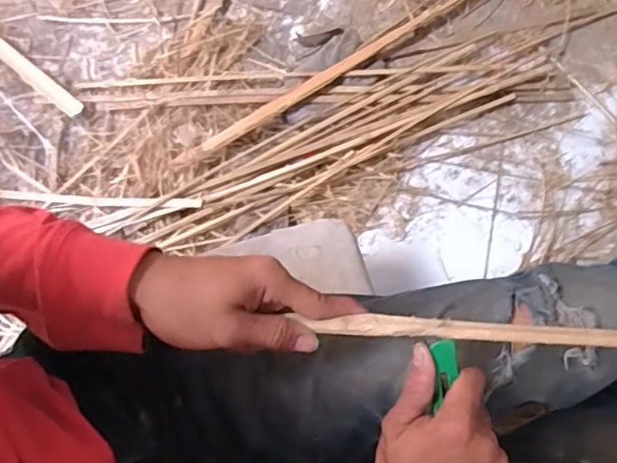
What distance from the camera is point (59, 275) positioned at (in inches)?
15.67

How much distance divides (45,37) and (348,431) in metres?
0.907

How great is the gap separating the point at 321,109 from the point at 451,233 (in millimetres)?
292

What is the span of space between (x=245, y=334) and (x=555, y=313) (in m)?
0.269

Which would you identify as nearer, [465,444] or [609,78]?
[465,444]

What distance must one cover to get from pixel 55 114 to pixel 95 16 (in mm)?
199

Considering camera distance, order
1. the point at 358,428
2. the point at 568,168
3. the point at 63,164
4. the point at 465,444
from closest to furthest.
the point at 465,444
the point at 358,428
the point at 568,168
the point at 63,164

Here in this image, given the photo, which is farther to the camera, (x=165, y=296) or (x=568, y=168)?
(x=568, y=168)

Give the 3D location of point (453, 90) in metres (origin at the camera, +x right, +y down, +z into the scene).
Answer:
(0.247, -0.237, 0.900)

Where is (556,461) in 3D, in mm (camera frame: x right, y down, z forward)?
(236, 216, 497)

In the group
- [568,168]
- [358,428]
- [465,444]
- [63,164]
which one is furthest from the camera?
[63,164]

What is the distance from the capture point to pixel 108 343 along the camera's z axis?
0.423 meters

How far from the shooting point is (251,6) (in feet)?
3.310

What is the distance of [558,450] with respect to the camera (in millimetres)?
505

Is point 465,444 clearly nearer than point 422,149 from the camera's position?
Yes

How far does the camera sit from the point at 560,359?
18.15 inches

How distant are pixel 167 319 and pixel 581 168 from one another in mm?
738

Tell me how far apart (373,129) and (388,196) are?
0.369 ft

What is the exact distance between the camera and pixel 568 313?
0.462 m

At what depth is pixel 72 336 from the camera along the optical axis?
42.3 centimetres

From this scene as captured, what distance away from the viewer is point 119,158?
3.102ft

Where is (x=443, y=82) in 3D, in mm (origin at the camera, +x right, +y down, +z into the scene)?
(232, -252, 908)

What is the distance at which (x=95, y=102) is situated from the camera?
0.973 m
